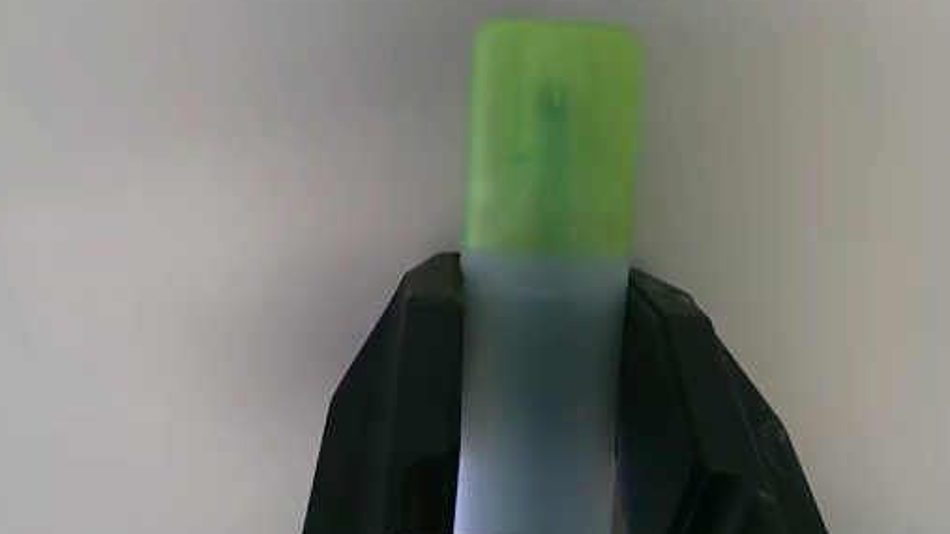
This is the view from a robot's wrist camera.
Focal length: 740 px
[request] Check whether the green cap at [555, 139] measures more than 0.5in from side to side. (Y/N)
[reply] Y
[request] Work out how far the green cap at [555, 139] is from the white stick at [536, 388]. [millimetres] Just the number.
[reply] 37
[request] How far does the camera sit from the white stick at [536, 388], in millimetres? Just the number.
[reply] 109
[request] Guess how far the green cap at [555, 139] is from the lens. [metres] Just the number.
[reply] 0.107
